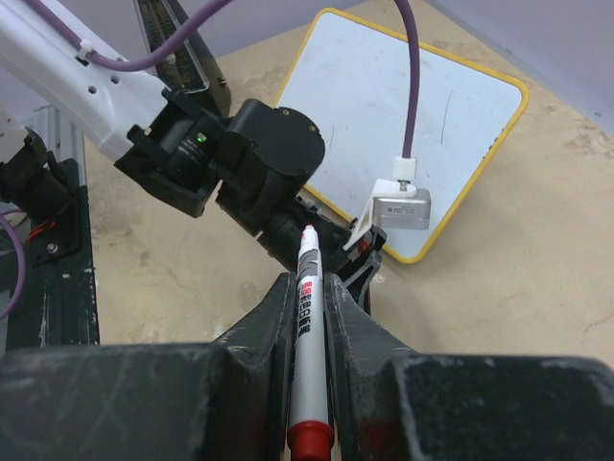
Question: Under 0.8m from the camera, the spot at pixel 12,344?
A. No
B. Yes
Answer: B. Yes

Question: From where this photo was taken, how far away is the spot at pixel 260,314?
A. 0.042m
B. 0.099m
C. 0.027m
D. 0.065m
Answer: B. 0.099m

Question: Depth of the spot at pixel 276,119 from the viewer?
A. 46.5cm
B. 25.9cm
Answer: B. 25.9cm

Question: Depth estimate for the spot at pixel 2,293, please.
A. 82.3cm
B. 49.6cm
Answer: B. 49.6cm

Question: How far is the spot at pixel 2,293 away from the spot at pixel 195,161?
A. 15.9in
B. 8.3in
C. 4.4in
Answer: A. 15.9in

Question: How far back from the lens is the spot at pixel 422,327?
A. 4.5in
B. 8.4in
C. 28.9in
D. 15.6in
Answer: D. 15.6in

